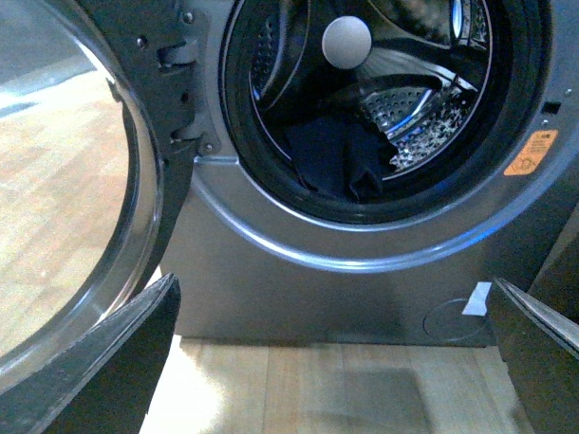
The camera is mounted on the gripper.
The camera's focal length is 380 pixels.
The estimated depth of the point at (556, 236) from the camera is 0.501 metres.
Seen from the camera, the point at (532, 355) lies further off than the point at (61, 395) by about 0.020 metres.
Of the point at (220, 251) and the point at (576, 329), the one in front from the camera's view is the point at (576, 329).
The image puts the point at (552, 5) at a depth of 0.368 metres.
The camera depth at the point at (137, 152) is 0.346 metres.
